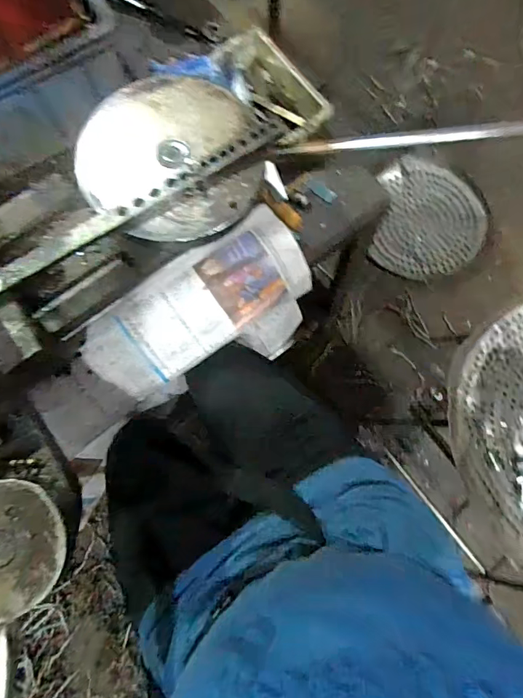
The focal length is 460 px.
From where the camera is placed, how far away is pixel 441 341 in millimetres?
1299

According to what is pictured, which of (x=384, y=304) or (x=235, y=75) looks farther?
(x=384, y=304)

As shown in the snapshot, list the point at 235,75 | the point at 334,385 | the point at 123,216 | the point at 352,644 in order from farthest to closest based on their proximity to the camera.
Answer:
1. the point at 334,385
2. the point at 235,75
3. the point at 123,216
4. the point at 352,644

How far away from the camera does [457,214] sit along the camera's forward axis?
1.32 metres

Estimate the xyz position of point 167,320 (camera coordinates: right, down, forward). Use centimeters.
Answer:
(-10.8, -3.5, 53.4)

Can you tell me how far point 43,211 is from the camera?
484 mm

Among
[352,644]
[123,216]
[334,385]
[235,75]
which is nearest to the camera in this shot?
[352,644]

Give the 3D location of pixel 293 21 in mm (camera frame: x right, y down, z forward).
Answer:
(119, -1222, 1623)

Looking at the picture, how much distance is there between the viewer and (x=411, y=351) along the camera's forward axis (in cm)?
129.7

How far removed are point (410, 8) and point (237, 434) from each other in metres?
1.82

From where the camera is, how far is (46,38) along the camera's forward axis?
49.6cm

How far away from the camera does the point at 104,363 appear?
53.5 centimetres

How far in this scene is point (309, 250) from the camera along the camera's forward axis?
60.4cm

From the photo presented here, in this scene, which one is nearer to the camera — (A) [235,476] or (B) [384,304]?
(A) [235,476]

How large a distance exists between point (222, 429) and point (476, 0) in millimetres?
1885

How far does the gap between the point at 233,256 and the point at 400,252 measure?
92.0 centimetres

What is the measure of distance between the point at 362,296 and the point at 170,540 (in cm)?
88.7

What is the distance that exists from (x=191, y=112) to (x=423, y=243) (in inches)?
40.68

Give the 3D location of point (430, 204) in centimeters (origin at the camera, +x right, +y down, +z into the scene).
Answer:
(51.1, -43.7, 133.6)

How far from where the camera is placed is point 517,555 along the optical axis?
551 millimetres

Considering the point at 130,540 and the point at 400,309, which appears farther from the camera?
the point at 400,309

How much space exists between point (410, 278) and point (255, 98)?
0.85m

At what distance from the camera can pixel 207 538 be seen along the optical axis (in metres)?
0.58
